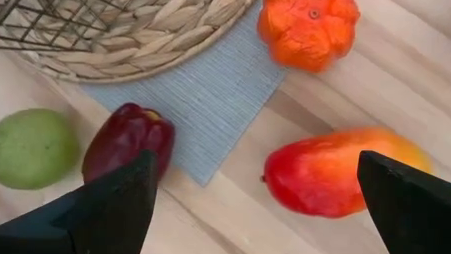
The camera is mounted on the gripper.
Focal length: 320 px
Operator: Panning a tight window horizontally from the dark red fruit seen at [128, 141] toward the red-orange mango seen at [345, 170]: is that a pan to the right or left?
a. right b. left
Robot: a. right
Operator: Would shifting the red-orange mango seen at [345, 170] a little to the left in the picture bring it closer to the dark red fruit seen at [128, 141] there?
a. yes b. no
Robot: a. yes
